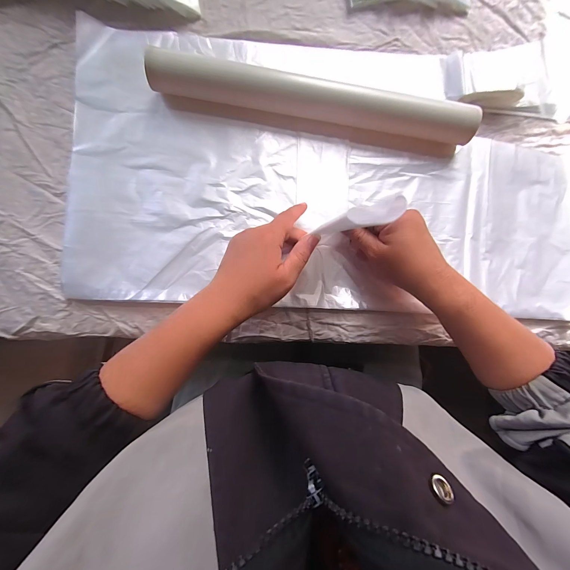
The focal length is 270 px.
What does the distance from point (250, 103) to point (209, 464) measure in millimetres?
349

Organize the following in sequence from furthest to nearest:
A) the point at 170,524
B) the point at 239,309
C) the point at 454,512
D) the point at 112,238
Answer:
the point at 112,238, the point at 239,309, the point at 170,524, the point at 454,512

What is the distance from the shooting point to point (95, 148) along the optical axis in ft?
1.004

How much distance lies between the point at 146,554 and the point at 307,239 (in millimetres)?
234

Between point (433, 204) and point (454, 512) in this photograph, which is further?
point (433, 204)

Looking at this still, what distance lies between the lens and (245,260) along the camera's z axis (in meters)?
0.248

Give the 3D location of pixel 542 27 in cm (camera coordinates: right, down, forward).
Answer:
(33.6, -33.6, 35.4)

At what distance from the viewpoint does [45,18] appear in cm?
31.6

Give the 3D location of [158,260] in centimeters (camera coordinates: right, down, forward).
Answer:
(-14.2, -2.7, 30.3)

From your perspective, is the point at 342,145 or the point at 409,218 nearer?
the point at 409,218

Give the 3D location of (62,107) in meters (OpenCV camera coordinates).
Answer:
(-0.256, -0.204, 0.312)

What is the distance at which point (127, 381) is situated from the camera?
217 millimetres

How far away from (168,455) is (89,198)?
27.8 centimetres

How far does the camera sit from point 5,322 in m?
0.304

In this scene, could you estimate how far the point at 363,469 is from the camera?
117 mm

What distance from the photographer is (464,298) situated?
0.244 metres

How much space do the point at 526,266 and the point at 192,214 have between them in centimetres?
40.1

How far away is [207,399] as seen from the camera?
8.16 inches

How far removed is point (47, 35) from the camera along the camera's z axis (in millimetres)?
315

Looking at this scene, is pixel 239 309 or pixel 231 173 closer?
pixel 239 309

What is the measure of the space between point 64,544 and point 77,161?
13.32 inches

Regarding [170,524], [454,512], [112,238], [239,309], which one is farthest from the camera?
[112,238]

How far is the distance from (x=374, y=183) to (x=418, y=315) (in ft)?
0.545
